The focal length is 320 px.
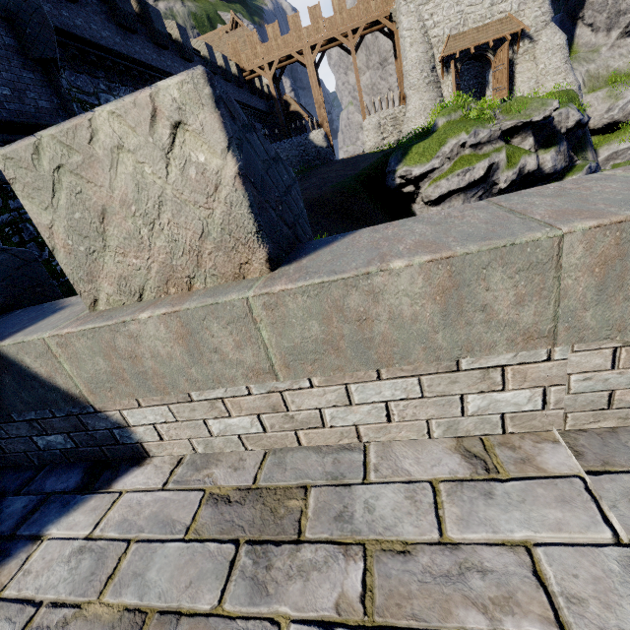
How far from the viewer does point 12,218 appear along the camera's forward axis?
7.67 meters

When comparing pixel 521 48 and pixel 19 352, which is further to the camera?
pixel 521 48

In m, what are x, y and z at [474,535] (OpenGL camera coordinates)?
(0.67, -0.92, -1.31)

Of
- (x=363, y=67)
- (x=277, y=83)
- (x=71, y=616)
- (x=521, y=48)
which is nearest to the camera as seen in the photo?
(x=71, y=616)

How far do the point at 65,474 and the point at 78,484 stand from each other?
22 centimetres

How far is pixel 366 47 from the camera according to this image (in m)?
56.4

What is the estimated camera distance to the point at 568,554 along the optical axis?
3.82 ft

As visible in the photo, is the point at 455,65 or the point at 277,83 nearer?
the point at 455,65

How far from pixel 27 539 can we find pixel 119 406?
911 mm

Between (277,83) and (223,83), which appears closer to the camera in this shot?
(223,83)

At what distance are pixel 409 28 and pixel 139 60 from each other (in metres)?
20.5

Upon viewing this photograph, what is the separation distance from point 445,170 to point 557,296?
58.0 ft

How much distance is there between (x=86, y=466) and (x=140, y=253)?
1729 millimetres

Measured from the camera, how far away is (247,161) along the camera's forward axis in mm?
1642

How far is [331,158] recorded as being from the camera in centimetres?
3175

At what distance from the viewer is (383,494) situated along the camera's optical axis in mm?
1552

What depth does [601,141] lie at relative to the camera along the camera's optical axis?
2552 centimetres

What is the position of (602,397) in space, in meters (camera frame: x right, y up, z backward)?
(1.37, -0.39, -1.50)

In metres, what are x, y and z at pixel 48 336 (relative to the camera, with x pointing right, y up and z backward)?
(-1.58, -0.13, -1.87)

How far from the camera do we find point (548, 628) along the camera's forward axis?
1028 mm

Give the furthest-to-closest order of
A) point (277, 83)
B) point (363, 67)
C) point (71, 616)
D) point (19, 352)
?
1. point (363, 67)
2. point (277, 83)
3. point (19, 352)
4. point (71, 616)

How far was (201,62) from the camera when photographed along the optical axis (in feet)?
77.4

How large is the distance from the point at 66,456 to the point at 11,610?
105 centimetres
